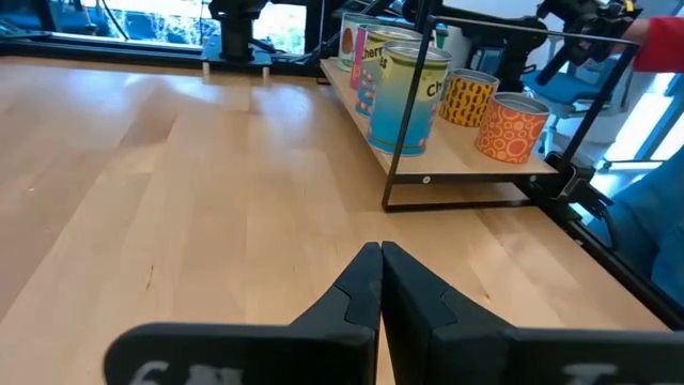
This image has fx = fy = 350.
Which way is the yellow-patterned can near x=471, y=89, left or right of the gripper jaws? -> right
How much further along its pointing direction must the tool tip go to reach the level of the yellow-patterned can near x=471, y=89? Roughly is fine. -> 36 cm
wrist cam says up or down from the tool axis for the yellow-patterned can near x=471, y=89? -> up
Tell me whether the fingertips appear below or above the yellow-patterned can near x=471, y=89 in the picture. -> below
